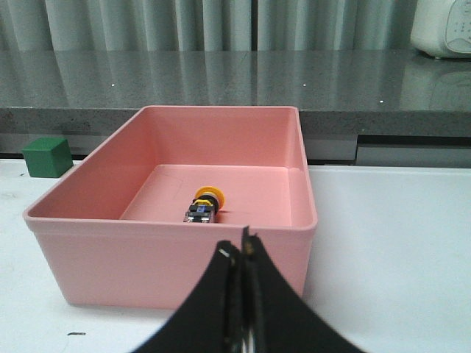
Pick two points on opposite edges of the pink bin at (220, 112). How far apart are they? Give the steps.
Physical size ≈ 24.0 cm
Edge pixels: (29, 207), (315, 207)
Apparent size = 315 - 29 = 286 px
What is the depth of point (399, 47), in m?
1.116
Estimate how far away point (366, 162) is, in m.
0.595
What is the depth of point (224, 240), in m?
0.282
